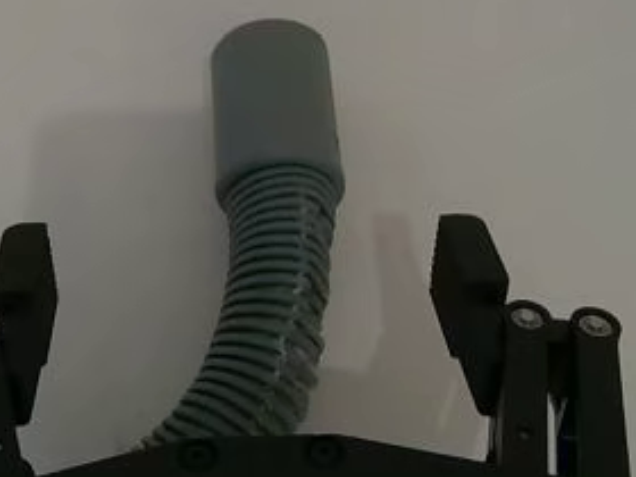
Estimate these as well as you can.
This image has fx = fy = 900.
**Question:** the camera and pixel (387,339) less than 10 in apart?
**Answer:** yes

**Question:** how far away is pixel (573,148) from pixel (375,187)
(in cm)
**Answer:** Somewhere around 4.7 cm.

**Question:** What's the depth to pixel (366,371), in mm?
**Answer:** Estimated at 176 mm.

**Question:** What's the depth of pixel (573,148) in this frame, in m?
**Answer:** Estimated at 0.210 m.

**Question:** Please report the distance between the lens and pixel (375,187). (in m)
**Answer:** That's 0.200 m.

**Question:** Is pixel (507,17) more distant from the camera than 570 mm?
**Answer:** no

